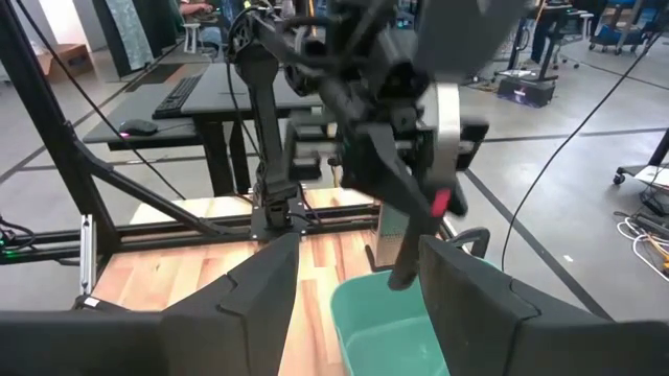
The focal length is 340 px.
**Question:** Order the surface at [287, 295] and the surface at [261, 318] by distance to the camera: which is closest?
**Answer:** The surface at [261, 318]

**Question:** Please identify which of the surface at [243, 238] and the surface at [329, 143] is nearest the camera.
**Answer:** The surface at [329, 143]

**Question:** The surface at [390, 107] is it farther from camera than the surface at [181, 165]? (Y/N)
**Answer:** N

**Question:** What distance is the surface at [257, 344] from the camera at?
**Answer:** 2.6 in

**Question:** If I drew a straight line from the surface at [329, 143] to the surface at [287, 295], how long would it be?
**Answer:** 7.4 in

